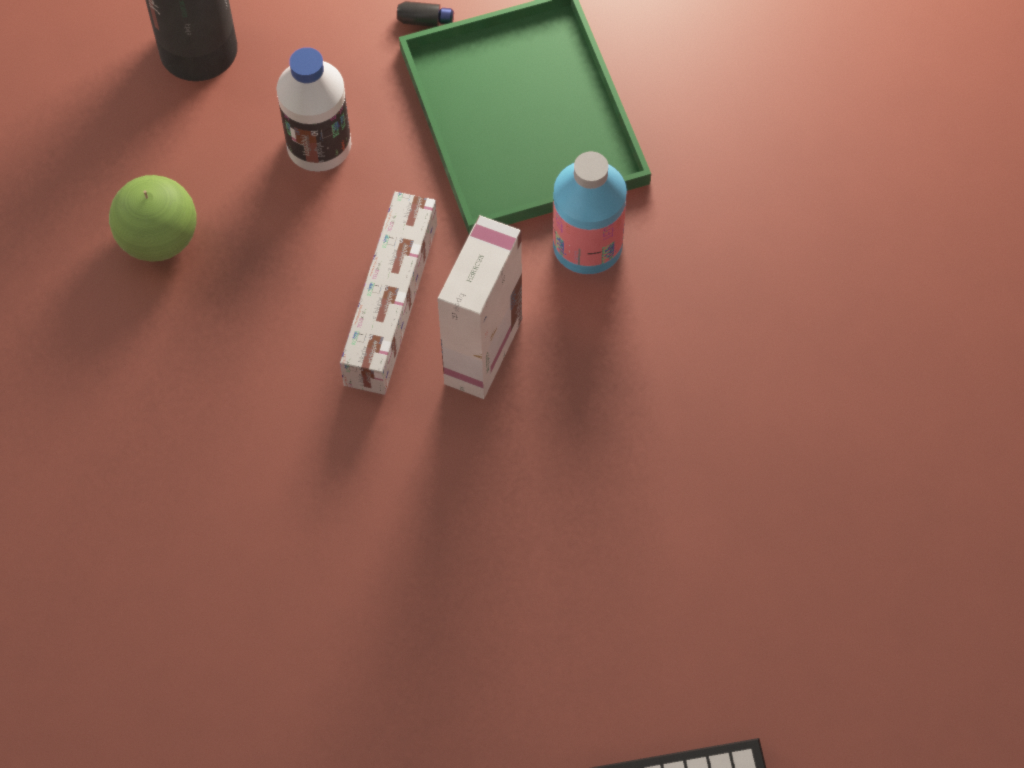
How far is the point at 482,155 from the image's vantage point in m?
2.11

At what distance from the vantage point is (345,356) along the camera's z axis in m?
1.97

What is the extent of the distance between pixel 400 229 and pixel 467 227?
0.242 ft

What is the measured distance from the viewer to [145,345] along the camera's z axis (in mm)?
2023

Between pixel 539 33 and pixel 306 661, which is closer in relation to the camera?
pixel 306 661

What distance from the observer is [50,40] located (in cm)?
217.5

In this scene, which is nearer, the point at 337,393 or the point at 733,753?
the point at 733,753

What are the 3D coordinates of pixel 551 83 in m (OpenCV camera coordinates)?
(0.038, -0.287, 2.144)

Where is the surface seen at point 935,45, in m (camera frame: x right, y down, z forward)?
(0.409, -0.327, 2.164)

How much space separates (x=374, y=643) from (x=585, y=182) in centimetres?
43.6

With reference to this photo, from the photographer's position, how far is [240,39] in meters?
2.17

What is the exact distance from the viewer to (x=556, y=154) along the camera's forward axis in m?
2.11

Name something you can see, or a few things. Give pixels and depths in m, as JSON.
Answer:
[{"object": "plug", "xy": [424, 14], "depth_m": 2.161}, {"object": "box", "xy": [389, 293], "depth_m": 1.994}]

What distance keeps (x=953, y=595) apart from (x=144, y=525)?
698 millimetres

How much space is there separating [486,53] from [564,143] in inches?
5.00

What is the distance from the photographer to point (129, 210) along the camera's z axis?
2.01m

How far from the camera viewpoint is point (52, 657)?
6.200ft

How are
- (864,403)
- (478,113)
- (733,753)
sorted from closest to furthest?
1. (733,753)
2. (864,403)
3. (478,113)
